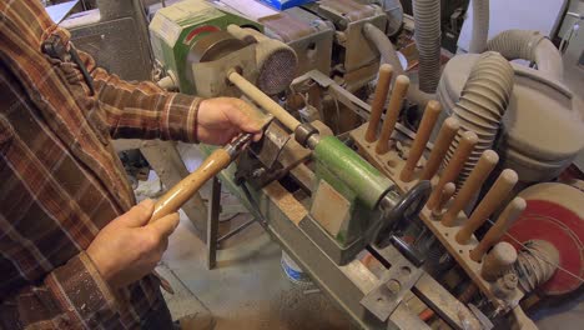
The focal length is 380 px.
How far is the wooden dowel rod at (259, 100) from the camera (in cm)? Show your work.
Edges: (227, 73), (297, 126)
Real size ~ 19.9 cm
Size in pixels = sqrt((297 - 227)**2 + (126 - 73)**2) = 88 px
Depth = focal length * real size / size in pixels = 380 * 19.9 / 88 = 85.9 cm
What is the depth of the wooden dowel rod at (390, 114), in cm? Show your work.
Edges: (404, 75), (379, 154)
Real size ~ 21.6 cm
Size in pixels = sqrt((404 - 379)**2 + (154 - 75)**2) = 83 px
Depth = focal length * real size / size in pixels = 380 * 21.6 / 83 = 98.9 cm
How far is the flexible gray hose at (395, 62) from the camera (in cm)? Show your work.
Edges: (363, 25), (426, 104)
Real size ~ 37.1 cm
Size in pixels = sqrt((426 - 363)**2 + (104 - 25)**2) = 101 px
Depth = focal length * real size / size in pixels = 380 * 37.1 / 101 = 139.6 cm
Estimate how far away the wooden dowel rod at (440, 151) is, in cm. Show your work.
Edges: (454, 118), (424, 179)
Real size ~ 16.1 cm
Size in pixels = sqrt((454 - 424)**2 + (179 - 118)**2) = 68 px
Depth = focal length * real size / size in pixels = 380 * 16.1 / 68 = 90.0 cm
